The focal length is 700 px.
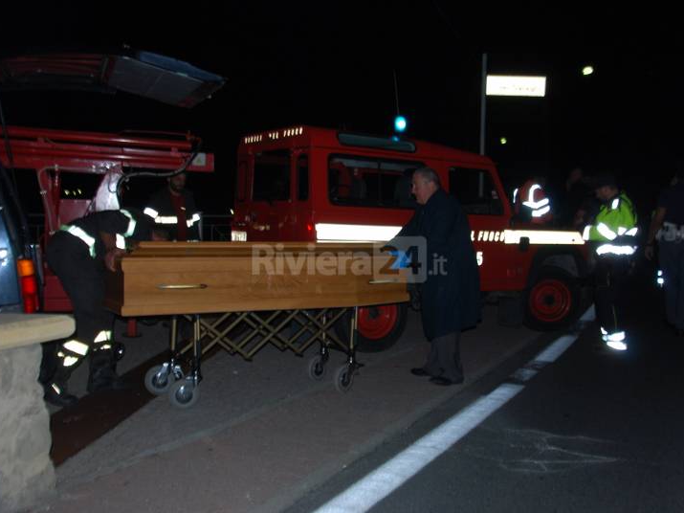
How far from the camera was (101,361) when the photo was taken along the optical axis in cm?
571

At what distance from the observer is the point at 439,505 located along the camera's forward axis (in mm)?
3709

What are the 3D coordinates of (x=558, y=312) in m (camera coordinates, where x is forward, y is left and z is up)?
(8.86, -2.73, -0.71)

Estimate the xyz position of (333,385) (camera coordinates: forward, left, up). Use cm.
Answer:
(615, 7, -112)

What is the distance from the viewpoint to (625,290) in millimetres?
14263

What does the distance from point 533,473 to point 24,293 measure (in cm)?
325

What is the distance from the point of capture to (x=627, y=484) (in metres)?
4.01

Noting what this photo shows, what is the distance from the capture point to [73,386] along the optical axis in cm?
609

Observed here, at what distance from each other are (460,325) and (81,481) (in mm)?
3360

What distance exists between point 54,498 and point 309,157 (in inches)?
161

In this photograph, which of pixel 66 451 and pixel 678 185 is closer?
pixel 66 451

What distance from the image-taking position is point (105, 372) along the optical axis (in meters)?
5.75

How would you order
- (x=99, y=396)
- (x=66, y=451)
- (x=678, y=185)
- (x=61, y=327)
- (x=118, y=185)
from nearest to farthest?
(x=61, y=327) < (x=66, y=451) < (x=99, y=396) < (x=118, y=185) < (x=678, y=185)

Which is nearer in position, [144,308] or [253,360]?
[144,308]

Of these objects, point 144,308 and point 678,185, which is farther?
point 678,185

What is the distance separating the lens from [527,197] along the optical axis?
27.3 feet

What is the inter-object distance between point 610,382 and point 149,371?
4043mm

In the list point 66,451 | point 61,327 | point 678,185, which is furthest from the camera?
point 678,185

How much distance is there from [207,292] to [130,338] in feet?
11.8

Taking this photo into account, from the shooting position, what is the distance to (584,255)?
894 cm

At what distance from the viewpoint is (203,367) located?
6891 millimetres

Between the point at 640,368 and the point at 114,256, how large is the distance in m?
5.06

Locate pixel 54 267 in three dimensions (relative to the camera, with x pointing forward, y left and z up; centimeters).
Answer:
(548, 222, -8)
